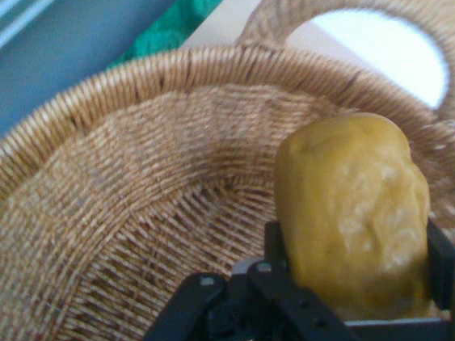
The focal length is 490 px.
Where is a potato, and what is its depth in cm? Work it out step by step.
Location: (353, 211)
Edges: (278, 222), (429, 212)
Apparent size = √((429 - 278)² + (222 - 212)²) = 151 px
True size ≈ 4.8 cm
Depth = focal length · true size / apparent size = 490 · 4.8 / 151 = 15.6 cm
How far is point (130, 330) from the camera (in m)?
0.243
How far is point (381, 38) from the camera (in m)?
0.317
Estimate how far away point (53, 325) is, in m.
0.235
